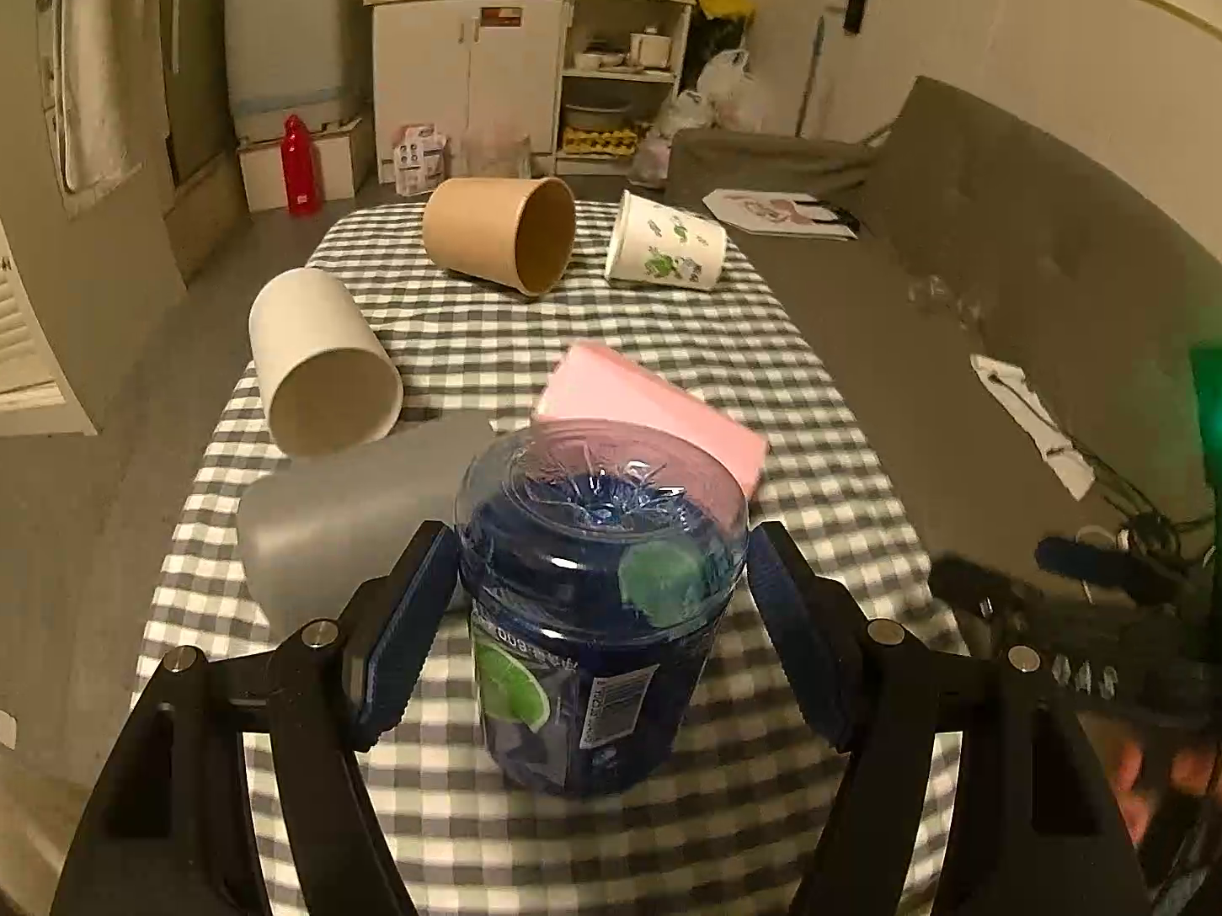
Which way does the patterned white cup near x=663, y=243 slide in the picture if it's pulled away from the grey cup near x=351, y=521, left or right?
Right
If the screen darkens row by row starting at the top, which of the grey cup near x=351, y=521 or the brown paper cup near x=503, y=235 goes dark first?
The brown paper cup
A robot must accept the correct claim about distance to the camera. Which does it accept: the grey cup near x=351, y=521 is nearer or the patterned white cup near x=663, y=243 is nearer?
The grey cup is nearer
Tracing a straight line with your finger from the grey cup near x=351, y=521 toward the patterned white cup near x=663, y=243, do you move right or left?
Right
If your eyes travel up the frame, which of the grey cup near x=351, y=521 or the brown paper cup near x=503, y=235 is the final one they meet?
The brown paper cup
